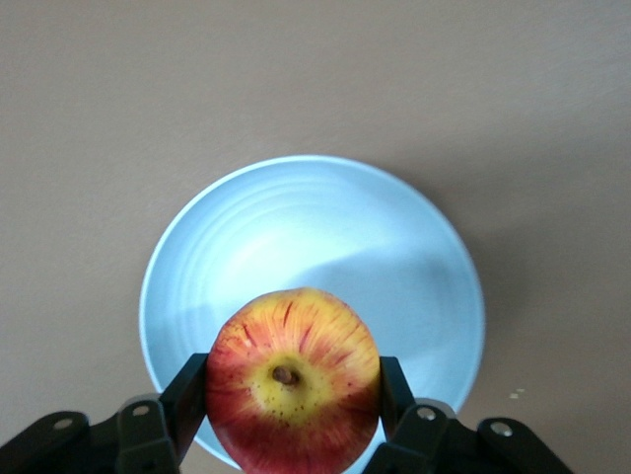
How far apart, point to point, are the point at column 95, row 55 and the point at column 476, row 170 in m? A rough figure will do. 0.24 meters.
Quick check: how far is the point at column 155, row 255 from the point at column 23, row 108 in m? A rough figure will do. 0.13 meters.
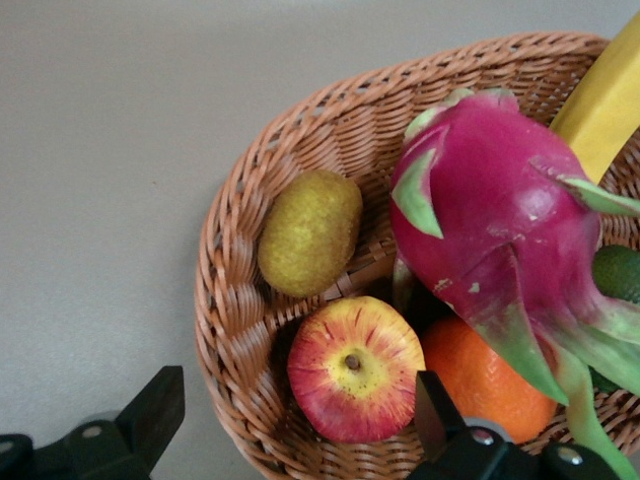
How far apart, point to point, are the point at column 152, row 124 and the point at column 434, row 23 in m? A rough figure will do. 0.22 meters.
Quick check: how far is the point at column 59, row 29 from the point at column 212, row 70 in m? A rough figure will do. 0.10 meters.
